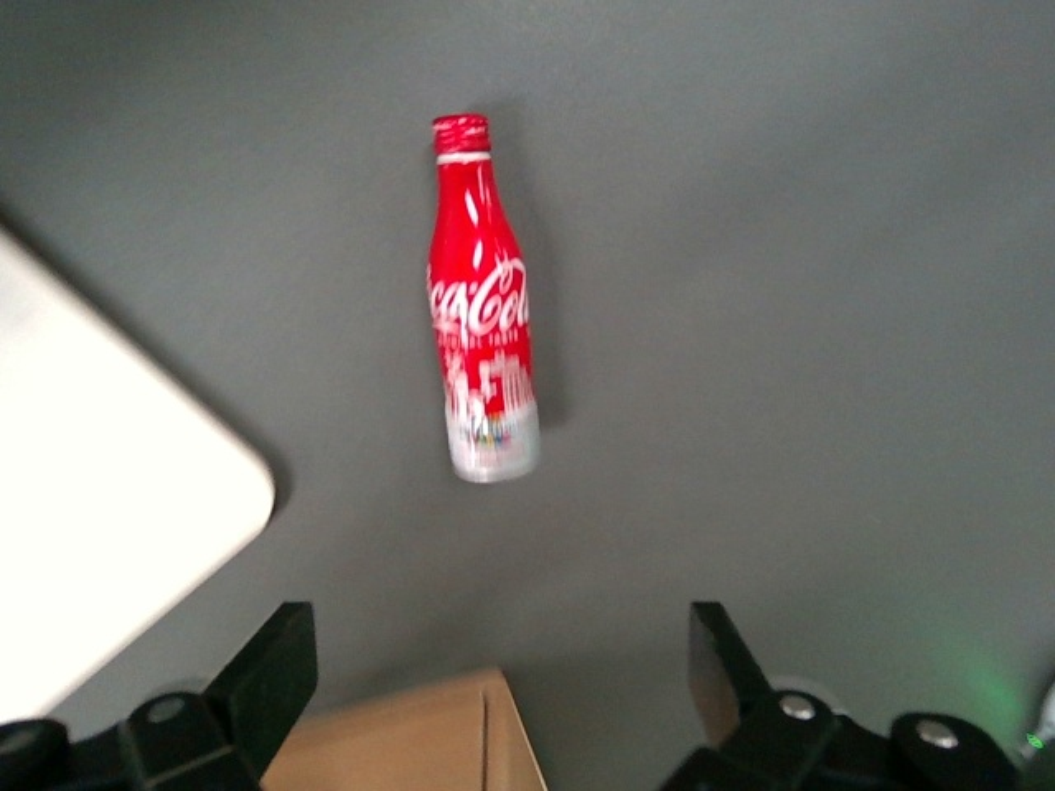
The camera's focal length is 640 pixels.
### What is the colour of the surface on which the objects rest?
Dark grey

### Is the bottle seen at column 478, row 305 small enough across to fit a 30 millimetres opening? True or false?
false

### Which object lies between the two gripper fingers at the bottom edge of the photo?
A brown cardboard box lies between the two gripper fingers.

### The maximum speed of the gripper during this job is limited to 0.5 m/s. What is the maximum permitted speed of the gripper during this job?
0.5 m/s

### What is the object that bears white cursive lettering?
A Coca-Cola bottle

### real length of the bottle seen at column 478, row 305? No need to be exact. Reply in plain English.
190 millimetres end to end.

